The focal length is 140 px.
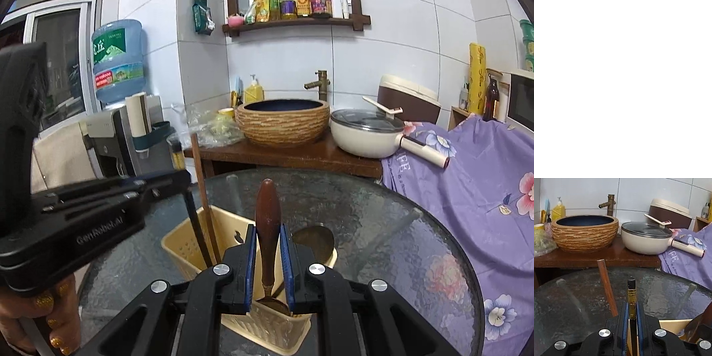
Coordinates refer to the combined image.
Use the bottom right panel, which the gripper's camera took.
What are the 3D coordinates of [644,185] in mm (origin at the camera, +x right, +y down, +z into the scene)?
(147, -599, 935)

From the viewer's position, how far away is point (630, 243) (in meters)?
0.715

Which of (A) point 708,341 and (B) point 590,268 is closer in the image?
(A) point 708,341

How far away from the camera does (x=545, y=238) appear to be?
2.257 ft

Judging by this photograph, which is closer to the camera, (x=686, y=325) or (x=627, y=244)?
(x=686, y=325)

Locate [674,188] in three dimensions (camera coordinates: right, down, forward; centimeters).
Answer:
(39.7, -62.0, 96.1)

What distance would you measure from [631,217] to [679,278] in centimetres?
65.7

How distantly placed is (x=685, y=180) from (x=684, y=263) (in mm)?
740

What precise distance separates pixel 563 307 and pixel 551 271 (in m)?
0.506

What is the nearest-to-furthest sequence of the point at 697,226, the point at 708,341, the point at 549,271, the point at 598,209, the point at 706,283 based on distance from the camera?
1. the point at 708,341
2. the point at 706,283
3. the point at 549,271
4. the point at 598,209
5. the point at 697,226

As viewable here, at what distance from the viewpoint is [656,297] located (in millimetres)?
459

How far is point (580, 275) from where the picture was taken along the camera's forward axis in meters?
0.552

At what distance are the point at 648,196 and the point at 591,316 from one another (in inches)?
36.86

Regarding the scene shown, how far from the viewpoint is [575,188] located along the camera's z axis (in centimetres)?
87.7

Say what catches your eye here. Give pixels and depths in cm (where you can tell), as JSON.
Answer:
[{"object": "round glass table", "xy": [551, 321]}, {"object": "brown chopstick", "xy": [606, 287], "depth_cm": 16.0}, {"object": "basin", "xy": [585, 232], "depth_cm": 62.5}, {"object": "pot", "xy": [645, 237], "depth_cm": 66.1}, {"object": "black chopstick", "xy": [631, 296], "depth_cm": 12.0}]

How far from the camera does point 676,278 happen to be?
0.572 metres

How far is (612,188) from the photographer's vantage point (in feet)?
3.010

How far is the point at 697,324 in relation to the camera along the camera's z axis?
144 mm
